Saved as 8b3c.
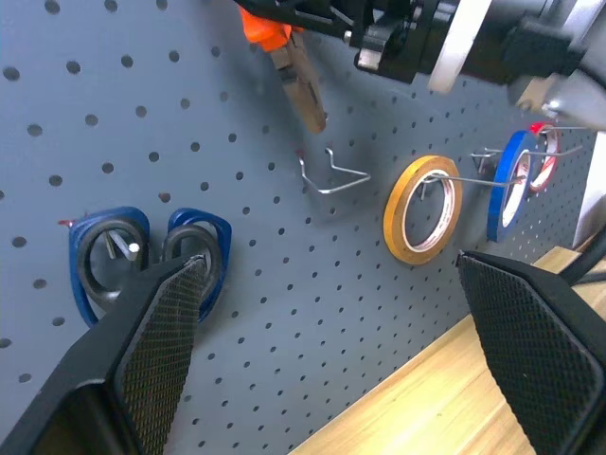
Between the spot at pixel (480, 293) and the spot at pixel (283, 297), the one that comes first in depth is the spot at pixel (480, 293).
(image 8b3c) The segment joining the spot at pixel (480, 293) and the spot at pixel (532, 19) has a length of 4.2 inches.
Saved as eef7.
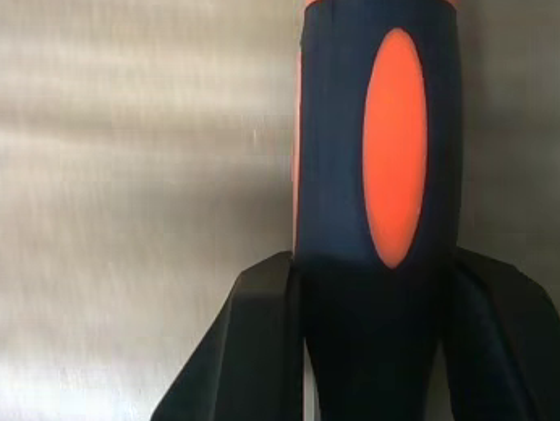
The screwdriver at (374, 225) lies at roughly 3.3 inches from the camera.
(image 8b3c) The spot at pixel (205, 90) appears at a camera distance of 8.2 inches.
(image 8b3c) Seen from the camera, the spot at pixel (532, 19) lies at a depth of 5.2 inches.
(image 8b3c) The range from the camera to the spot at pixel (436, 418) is 14.1 inches.
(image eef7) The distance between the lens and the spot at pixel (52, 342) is 4.3 inches.
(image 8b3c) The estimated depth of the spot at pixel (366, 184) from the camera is 11.9 inches.
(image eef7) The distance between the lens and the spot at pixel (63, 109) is 4.4 inches.
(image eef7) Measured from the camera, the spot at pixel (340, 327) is 3.4 inches away.
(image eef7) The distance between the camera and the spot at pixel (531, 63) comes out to 4.1 inches.
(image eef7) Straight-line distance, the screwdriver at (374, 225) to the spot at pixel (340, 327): 0.6 inches.
